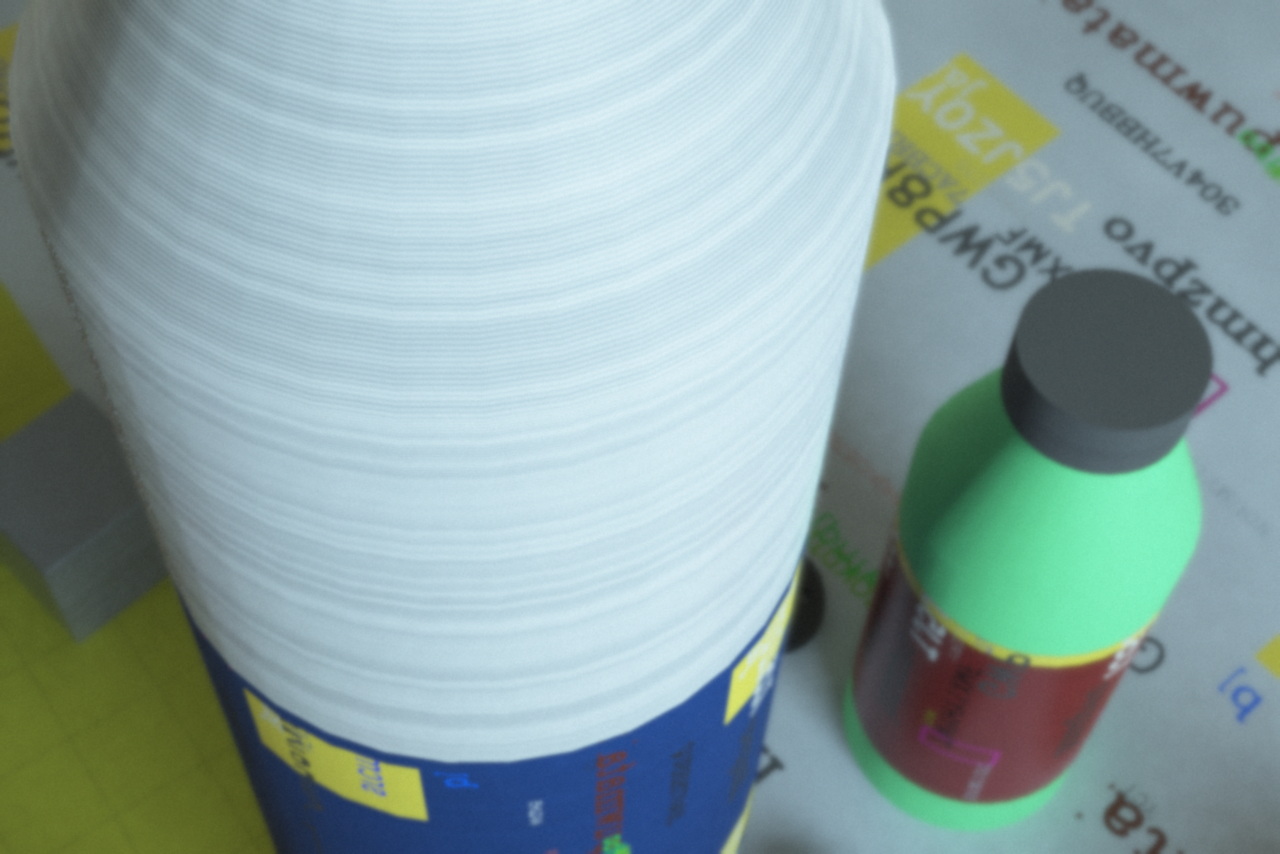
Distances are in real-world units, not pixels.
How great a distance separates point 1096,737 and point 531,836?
0.187 m

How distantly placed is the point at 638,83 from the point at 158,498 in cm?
8.3

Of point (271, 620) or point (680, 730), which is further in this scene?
point (680, 730)

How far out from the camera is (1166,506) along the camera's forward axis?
30.6 cm

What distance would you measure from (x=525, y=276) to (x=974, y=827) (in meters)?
0.261

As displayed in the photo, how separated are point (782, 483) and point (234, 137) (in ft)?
0.259

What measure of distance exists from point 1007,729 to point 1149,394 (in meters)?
0.089

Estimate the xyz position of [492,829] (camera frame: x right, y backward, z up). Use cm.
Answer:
(-1.9, -25.3, -5.3)

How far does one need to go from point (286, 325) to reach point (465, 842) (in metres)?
0.112

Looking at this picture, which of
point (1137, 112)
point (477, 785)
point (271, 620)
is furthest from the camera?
point (1137, 112)

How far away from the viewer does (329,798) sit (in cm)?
25.7

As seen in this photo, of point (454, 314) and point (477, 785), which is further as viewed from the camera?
point (477, 785)

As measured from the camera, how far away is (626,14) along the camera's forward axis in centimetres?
15.5

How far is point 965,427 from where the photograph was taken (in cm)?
31.3

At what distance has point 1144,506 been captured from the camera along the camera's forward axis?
30.2 centimetres

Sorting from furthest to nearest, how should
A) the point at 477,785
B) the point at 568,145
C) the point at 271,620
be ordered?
1. the point at 477,785
2. the point at 271,620
3. the point at 568,145

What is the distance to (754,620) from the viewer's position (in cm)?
23.9

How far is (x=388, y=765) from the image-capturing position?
237 millimetres

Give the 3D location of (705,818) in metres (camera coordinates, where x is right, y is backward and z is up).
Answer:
(0.010, -0.286, -0.059)

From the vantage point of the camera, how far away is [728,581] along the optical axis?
0.219 metres

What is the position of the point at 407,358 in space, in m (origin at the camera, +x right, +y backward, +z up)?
(-0.020, -0.165, 0.006)

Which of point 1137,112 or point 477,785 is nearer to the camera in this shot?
point 477,785

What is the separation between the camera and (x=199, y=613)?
235 millimetres
